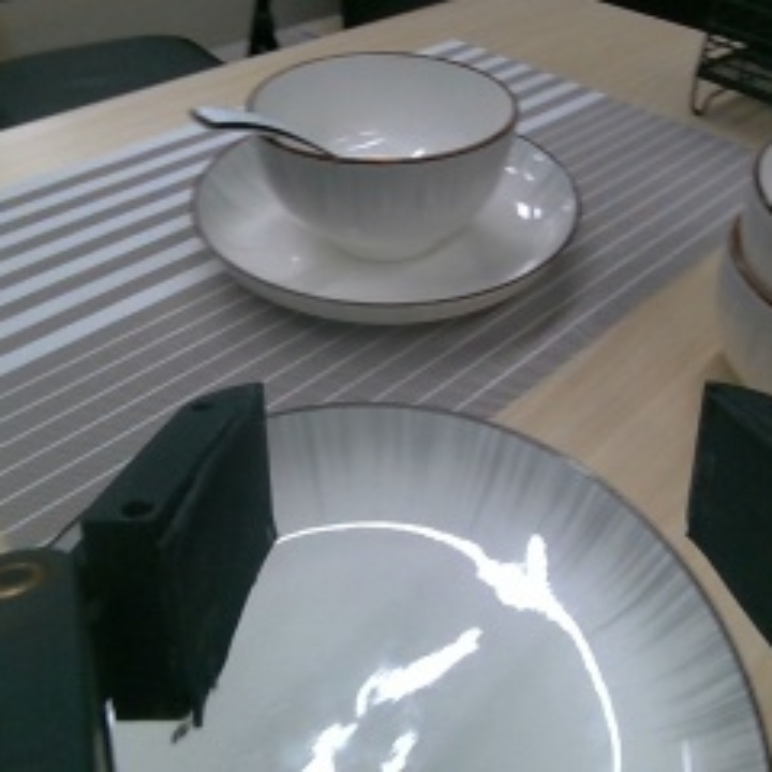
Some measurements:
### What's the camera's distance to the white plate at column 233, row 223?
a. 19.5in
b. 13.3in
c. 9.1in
b

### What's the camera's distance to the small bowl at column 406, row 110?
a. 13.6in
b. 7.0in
a

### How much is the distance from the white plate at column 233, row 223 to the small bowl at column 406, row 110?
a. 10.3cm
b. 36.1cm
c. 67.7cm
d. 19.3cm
a

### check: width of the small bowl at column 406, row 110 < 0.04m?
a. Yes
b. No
b

